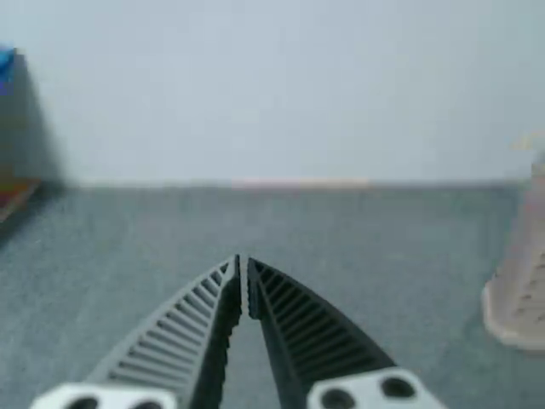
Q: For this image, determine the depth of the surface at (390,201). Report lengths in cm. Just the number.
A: 52.5
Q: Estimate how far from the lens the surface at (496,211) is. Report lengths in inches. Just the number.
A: 19.8
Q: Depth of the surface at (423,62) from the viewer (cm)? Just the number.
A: 46.7
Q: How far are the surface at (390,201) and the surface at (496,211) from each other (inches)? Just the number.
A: 5.2
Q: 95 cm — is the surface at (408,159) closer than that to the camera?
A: yes
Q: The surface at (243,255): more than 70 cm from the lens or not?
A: no
